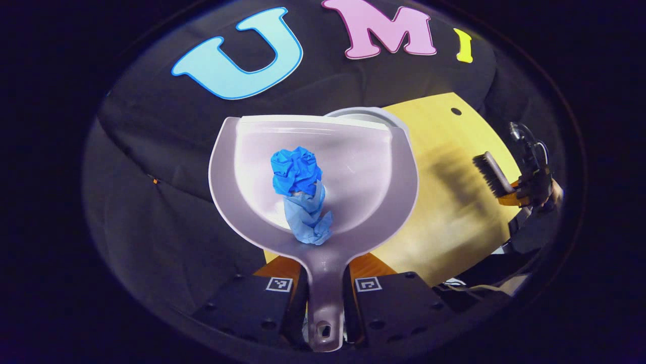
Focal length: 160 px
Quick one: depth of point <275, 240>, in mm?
125 millimetres

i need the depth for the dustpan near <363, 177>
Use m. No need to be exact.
0.16 metres

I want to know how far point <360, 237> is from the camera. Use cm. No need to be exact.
13 centimetres

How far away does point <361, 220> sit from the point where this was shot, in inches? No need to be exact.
6 inches

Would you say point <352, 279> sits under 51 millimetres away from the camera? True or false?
false

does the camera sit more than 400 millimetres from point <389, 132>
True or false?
false

